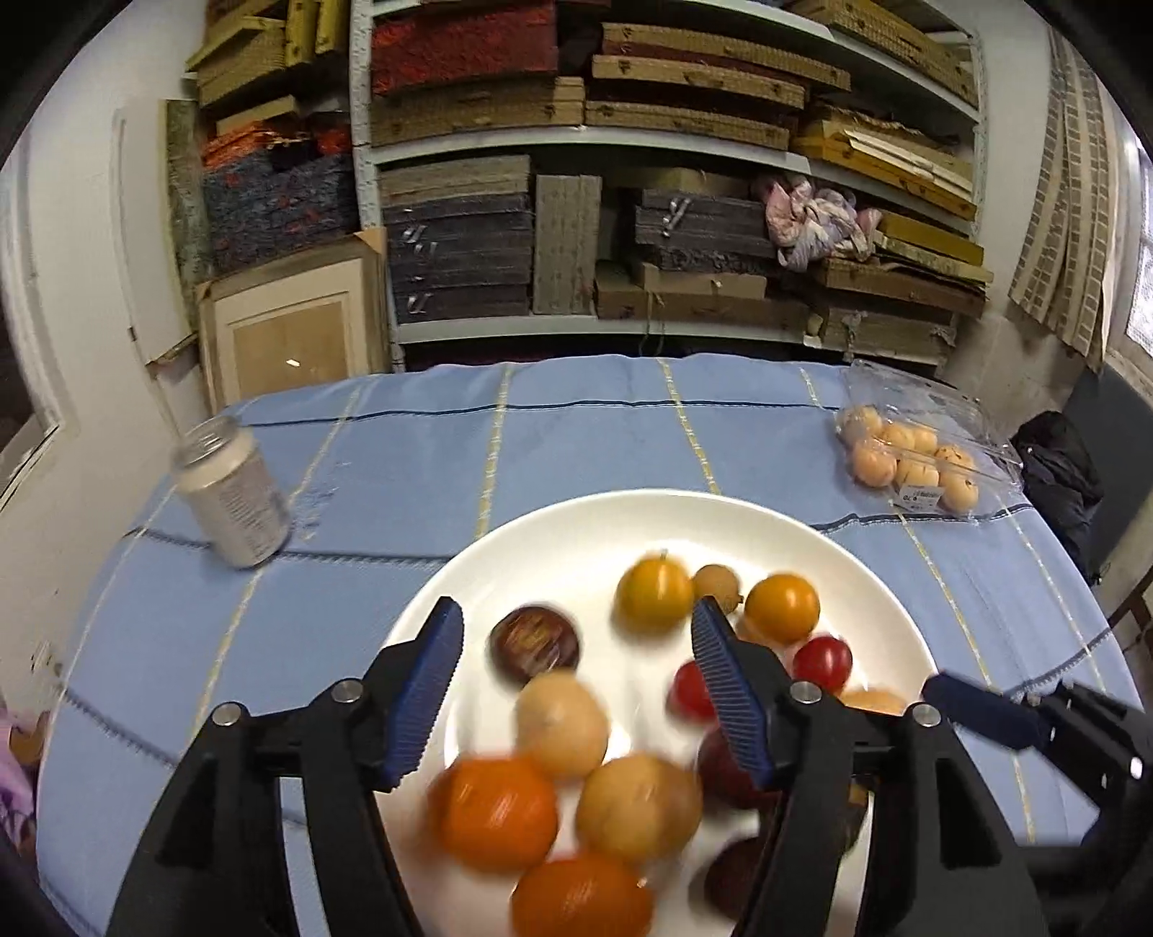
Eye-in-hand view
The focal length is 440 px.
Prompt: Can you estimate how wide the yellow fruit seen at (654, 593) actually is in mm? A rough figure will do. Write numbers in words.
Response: Thirty-five millimetres.

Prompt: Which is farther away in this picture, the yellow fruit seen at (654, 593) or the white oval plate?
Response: The white oval plate.

